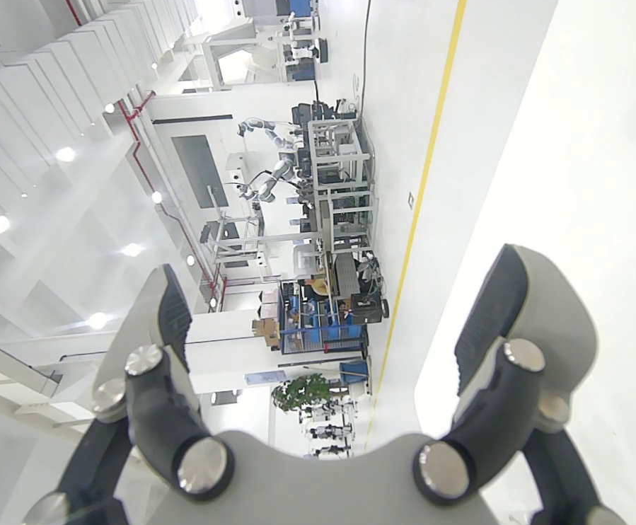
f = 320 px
> Say the depth of point (464,71).
a) 2.5 feet b) 5.4 feet
b)
> Need to know the nearer one: point (371,293) or point (204,356).
a) point (371,293) b) point (204,356)
a)
> Looking from the camera, how much further away is point (330,371) than point (313,265)?
a) 4.0 feet b) 6.0 feet c) 9.0 feet
a)
> Can you estimate how far point (371,293) is from point (313,265)?
a) 6.8 feet b) 0.8 feet c) 3.3 feet d) 1.6 feet
c)
> Need depth of point (506,506) from the camera.
a) 0.2 feet b) 1.4 feet c) 0.3 feet d) 0.7 feet
b)
> depth of point (395,380)
a) 24.2 feet b) 13.3 feet
b)
> How much is the distance from point (204,356) to point (395,380)?
a) 13.0 feet b) 20.3 feet
a)
